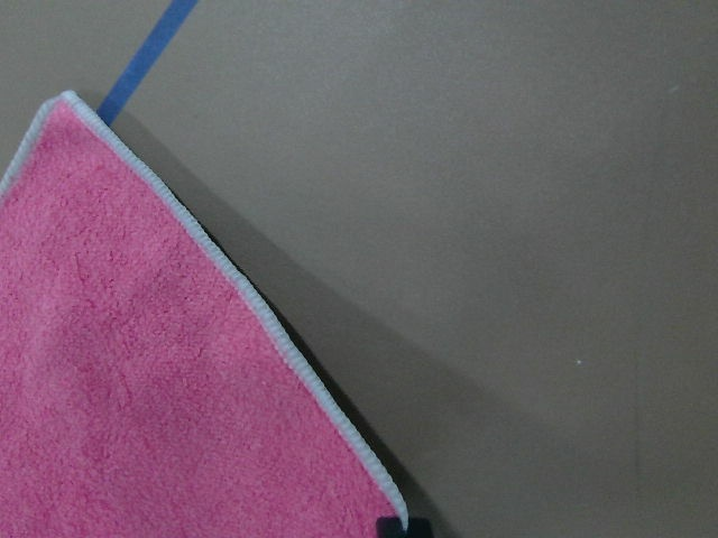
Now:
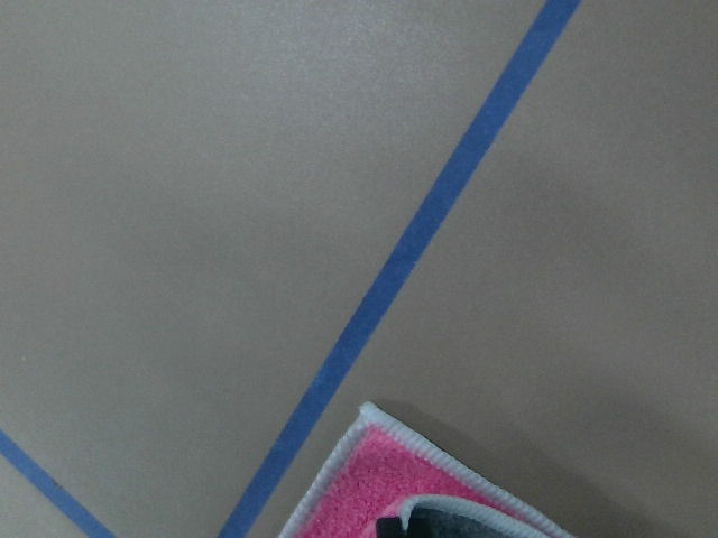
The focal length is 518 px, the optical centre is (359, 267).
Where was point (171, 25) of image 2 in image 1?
out of view
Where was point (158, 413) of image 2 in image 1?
[1, 100]
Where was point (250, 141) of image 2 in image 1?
out of view
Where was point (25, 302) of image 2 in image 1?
out of view
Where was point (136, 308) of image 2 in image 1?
out of view
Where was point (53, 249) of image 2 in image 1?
out of view
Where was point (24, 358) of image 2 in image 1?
out of view
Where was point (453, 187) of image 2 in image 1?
out of view
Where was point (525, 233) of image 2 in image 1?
out of view
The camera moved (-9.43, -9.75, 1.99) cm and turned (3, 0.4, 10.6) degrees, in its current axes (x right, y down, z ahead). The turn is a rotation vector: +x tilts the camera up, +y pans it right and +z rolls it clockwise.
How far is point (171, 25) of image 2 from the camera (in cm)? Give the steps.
Match in image 1: out of view, so can't triangulate
Depth by eye: about 22.0 cm
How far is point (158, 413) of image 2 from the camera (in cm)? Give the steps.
Match in image 1: (1, 100)
Lens distortion: small
Without the rotation = (1, 100) rotated by (-3, -0.4, -10.6) degrees = (-22, 197)
Shift in y = 197 - 413 = -216 px
Pixels from centre = 197 - 267 = -70 px
Depth = (focal length * move down - pixels from centre * move ahead) / shift = (518 * (-9.75) - (-70) * 1.99) / (-216) = (-5050.5 - (-139.3)) / (-216) = -4911.2 / (-216) = 22.7 cm
